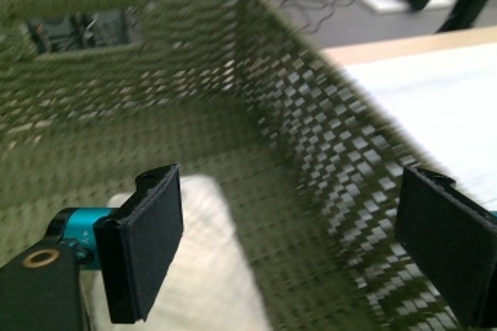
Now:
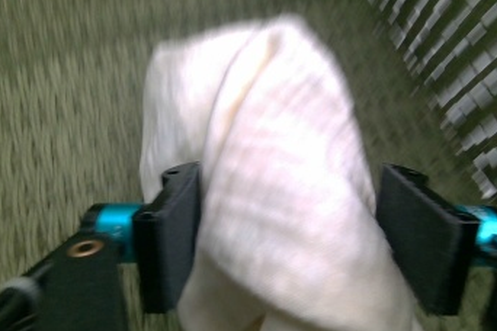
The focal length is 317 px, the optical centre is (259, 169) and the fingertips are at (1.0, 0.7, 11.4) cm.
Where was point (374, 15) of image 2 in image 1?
[275, 160]
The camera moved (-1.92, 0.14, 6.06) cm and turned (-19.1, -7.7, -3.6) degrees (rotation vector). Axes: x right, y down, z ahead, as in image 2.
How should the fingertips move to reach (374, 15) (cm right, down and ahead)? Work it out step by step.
Match in image 1: (275, 160)
Lens distortion: small
Corrected for the turn = (275, 160) rotated by (19.1, 7.7, 3.6) degrees = (325, 50)
Disparity in x = 325 − 374 = -49 px
Pixels from centre = 325 − 259 = 66 px
Depth = (focal length × move right − pixels from centre × move ahead) / disparity = (317 × (-1.92) − 66 × 6.06) / (-49) = (-608.64 − 399.96) / (-49) = -1008.6 / (-49) = 20.6 cm
Right of the camera ≈ 7.6 cm
Down from the camera ≈ -10.2 cm
From the fingertips = (right, down, depth) − fingertips = (7.6, -10.2, 20.6) − (1.0, 0.7, 11.4) = (6.6, -10.9, 9.2) cm
Would the fingertips close on that exact spot? no
